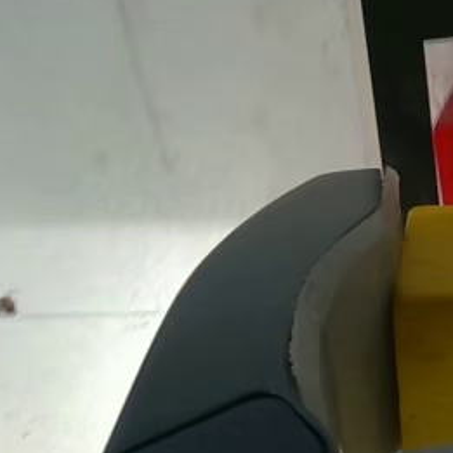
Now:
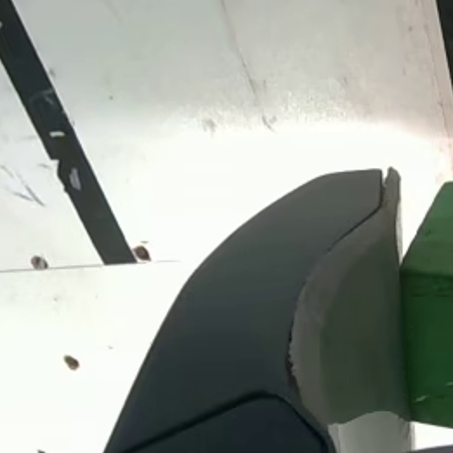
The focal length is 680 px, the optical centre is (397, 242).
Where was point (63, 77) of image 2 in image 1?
out of view
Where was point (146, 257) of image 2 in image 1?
[11, 310]
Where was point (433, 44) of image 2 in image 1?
[359, 84]
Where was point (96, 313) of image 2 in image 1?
out of view
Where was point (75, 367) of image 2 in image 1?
out of view
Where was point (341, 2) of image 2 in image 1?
[260, 31]
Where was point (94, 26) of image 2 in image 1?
out of view
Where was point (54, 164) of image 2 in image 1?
out of view
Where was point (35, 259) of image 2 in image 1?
out of view
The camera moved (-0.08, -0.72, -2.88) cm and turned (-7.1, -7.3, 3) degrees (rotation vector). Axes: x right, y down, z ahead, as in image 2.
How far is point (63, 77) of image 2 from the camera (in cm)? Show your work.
Same point in image 1: out of view, so can't triangulate
Depth by eye ~ 28.3 cm
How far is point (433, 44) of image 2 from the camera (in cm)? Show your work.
Same point in image 1: (359, 84)
Lens distortion: small
Without the rotation = (359, 84) rotated by (7.1, 7.3, -3) degrees = (435, -8)
Disparity in y = -8 - 44 = -52 px
Pixels from centre = -8 - 242 = -250 px
Depth = (focal length * move down - pixels from centre * move ahead) / disparity = (680 * (-0.72) - (-250) * (-2.88)) / (-52) = (-489.6 - 720) / (-52) = -1209.6 / (-52) = 23.3 cm
